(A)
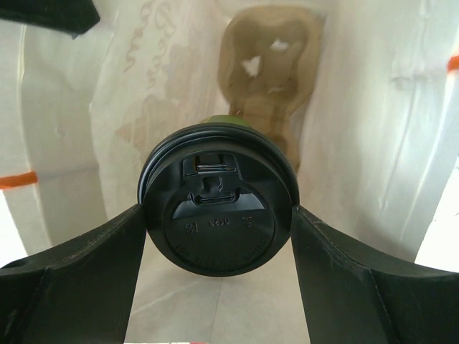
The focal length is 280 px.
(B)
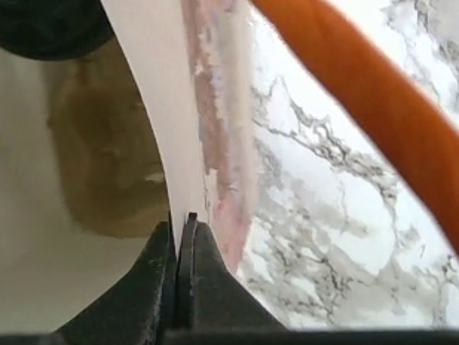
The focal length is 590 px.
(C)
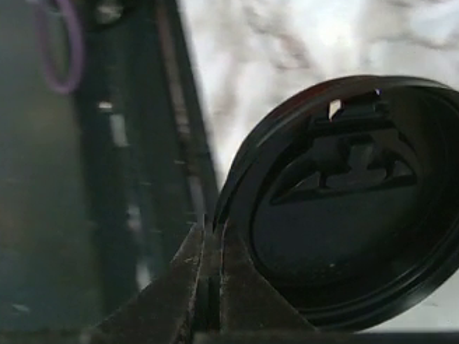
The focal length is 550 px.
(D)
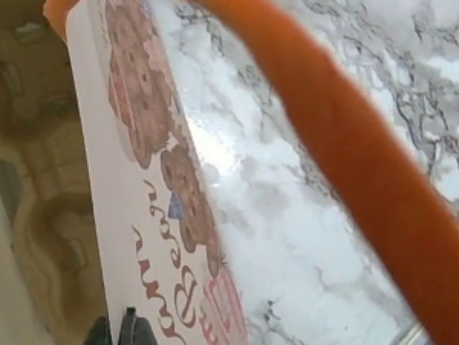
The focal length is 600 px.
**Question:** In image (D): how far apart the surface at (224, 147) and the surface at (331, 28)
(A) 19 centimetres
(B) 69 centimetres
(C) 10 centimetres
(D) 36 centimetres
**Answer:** C

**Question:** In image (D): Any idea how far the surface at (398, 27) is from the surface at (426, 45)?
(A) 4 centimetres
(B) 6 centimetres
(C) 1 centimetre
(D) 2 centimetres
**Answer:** D

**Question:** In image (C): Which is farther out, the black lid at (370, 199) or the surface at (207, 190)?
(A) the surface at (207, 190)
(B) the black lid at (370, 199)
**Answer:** A

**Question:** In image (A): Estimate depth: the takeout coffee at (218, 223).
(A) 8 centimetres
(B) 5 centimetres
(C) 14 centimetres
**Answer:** C

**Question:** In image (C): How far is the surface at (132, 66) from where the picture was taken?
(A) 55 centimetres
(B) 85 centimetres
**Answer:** A

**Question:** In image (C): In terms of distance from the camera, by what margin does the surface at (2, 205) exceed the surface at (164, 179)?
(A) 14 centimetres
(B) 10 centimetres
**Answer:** A

